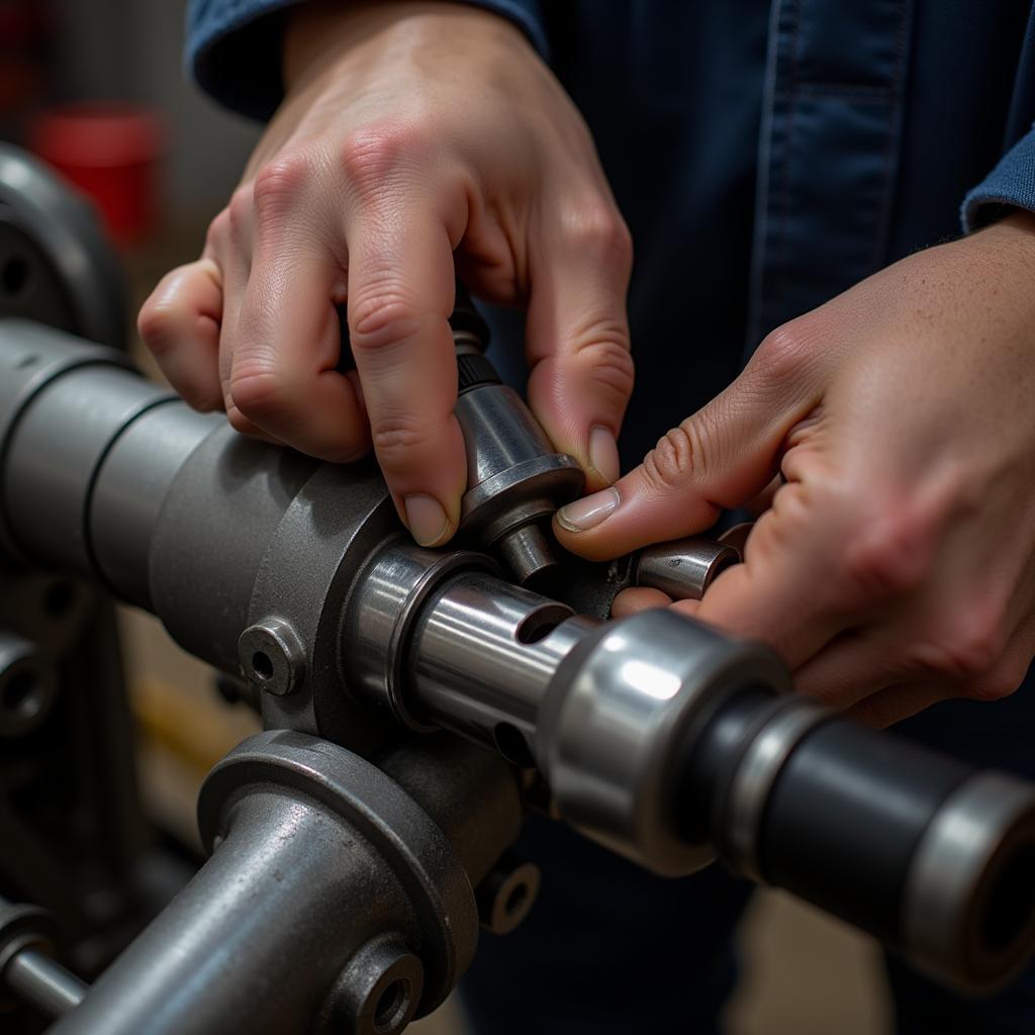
**Which one is less deep in the scene, the machined metal part seen at (640, 727) or the metal tool seen at (502, 459)?
A: the machined metal part
B: the metal tool**
A: the machined metal part

**So how far away from us is the metal bushing seen at (376, 826) in this picture?
A: 19 cm
B: 40 cm**
B: 40 cm

**The surface at (168, 562) — depth?
A: 96 cm
B: 44 cm**
B: 44 cm

**Depth to the surface at (513, 550), please.
A: 92 cm
B: 43 cm**
B: 43 cm

**Of the surface at (82, 793) and the bolt seen at (272, 656), which has the smaller depth?
A: the surface at (82, 793)
B: the bolt seen at (272, 656)**
B: the bolt seen at (272, 656)

